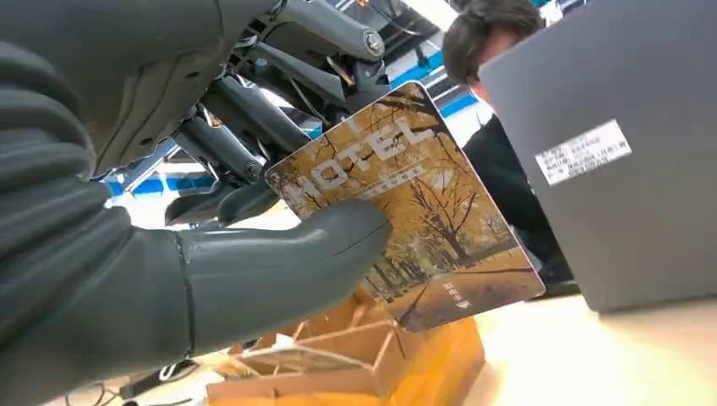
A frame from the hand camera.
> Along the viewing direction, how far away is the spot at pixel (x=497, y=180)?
Looks like 718mm.
